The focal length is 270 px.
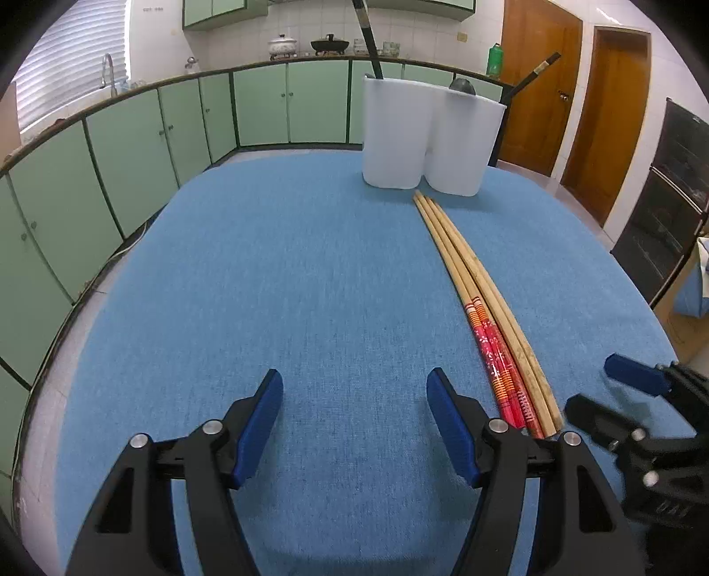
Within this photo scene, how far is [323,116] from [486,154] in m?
1.903

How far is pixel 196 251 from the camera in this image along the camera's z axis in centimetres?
19.5

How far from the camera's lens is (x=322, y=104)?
1.592 metres

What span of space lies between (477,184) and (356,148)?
1.885 metres

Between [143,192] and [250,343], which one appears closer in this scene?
[250,343]

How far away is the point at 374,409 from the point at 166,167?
1634 millimetres

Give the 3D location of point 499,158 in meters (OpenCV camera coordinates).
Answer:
(1.417, -1.398, 2.118)

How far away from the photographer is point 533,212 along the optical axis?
282 millimetres

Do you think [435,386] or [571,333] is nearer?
[435,386]

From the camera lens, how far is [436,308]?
16.6cm

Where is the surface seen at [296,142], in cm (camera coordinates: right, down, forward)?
(-45.4, -124.8, 183.5)

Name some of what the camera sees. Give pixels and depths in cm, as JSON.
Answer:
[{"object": "blue desk", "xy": [288, 288], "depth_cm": 17.2}, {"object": "white holder", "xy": [426, 138], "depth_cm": 23.2}, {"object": "blue mat", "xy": [310, 275], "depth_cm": 18.0}]

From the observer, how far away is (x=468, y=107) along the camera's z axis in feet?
0.639

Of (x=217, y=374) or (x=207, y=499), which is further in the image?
(x=217, y=374)

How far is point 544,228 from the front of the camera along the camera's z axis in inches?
10.02

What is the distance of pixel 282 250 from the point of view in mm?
197

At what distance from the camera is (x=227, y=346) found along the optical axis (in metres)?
0.140

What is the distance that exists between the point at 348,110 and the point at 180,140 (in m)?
1.169
